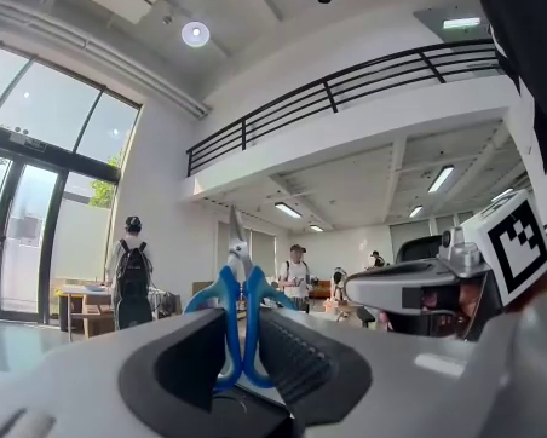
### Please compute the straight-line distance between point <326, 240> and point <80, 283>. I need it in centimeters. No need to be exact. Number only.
664

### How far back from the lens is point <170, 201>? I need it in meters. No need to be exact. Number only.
3.24

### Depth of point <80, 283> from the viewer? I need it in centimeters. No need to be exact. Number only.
175

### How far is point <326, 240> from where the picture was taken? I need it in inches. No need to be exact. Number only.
252

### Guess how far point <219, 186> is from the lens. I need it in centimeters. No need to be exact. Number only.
294

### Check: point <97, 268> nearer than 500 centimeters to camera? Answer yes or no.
Yes.

